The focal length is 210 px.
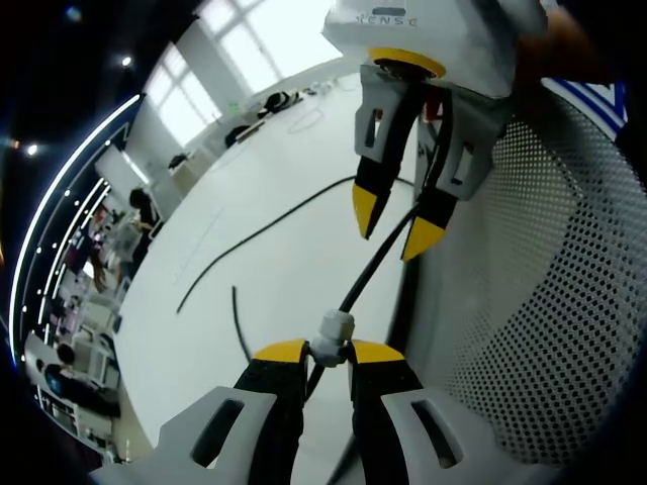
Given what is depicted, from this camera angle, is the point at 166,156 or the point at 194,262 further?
the point at 166,156

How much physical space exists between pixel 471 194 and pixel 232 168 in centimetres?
97.5

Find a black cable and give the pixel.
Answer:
(369, 272)

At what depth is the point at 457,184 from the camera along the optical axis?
0.326ft

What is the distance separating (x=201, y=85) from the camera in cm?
195.6

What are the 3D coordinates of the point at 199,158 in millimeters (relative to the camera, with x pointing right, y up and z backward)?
(-1864, 1261, -2549)

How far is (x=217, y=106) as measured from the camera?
2224 mm

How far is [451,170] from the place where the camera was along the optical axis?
9.7cm

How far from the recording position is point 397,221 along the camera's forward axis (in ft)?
1.037

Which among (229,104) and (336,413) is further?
(229,104)

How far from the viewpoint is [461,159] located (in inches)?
3.53

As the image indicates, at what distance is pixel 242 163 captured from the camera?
0.836 meters

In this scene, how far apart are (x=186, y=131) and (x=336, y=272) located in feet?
12.184

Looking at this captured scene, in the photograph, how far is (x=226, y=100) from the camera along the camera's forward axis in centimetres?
215.0

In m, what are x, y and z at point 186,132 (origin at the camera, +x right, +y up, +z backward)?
(-2.286, 1.812, -2.579)

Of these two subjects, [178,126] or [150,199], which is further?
[178,126]

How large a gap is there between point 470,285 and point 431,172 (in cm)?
17.9

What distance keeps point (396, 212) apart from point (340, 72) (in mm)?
2239

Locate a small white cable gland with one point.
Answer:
[333,332]
